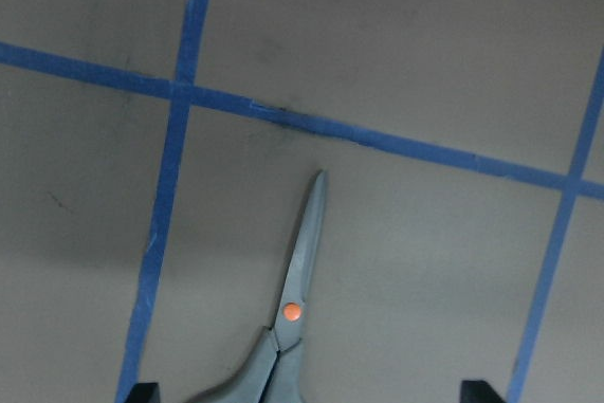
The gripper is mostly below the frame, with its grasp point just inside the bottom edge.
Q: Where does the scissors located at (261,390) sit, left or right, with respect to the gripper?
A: Left, no doubt.
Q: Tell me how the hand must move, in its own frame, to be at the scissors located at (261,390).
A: Move the gripper 0.6 inches to the left, 2.2 inches down and 4.7 inches forward.
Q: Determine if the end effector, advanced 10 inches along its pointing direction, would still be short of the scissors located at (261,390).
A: No.
